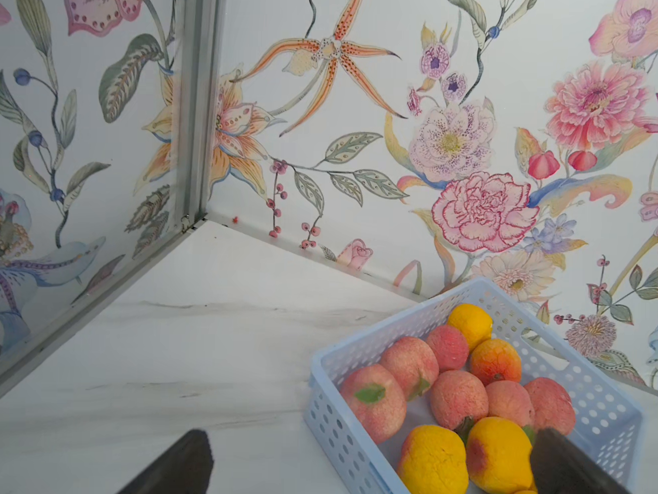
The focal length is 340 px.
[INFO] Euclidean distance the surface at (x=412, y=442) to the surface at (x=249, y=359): 0.187 meters
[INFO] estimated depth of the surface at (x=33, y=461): 0.266 meters
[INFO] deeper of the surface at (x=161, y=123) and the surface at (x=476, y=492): the surface at (x=161, y=123)
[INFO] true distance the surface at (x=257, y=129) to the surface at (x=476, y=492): 0.506 meters
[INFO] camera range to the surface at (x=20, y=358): 0.375 meters
